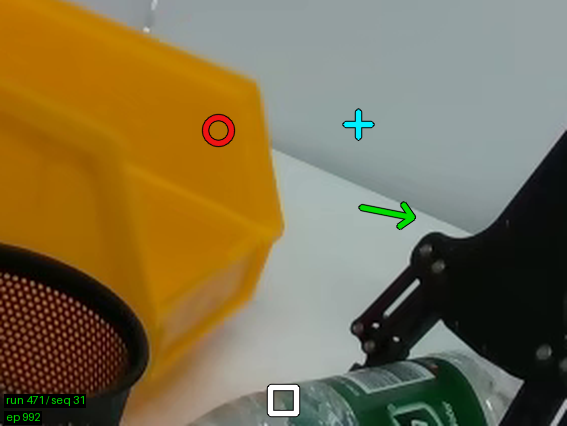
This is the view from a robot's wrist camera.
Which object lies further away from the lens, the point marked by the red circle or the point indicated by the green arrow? The point indicated by the green arrow.
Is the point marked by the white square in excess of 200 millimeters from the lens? Yes.
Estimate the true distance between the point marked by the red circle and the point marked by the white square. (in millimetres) 180 millimeters.
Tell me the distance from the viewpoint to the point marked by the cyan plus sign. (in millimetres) 868 millimeters.
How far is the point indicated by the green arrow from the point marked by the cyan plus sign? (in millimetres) 83 millimeters.
